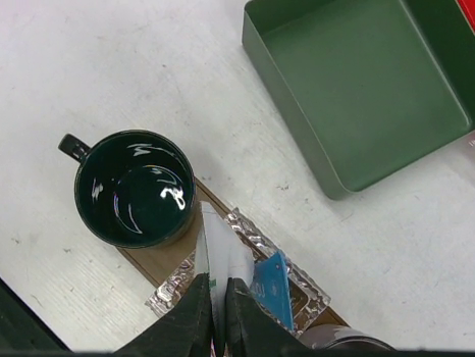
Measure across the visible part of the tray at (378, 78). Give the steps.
Real size: about 19.0 cm
Opposite edges: (279, 109), (463, 14)
Size in pixels = sqrt((463 - 279)^2 + (109 - 14)^2) = 207 px
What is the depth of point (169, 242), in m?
0.33
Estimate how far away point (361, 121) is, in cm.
41.8
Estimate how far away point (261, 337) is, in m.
0.09
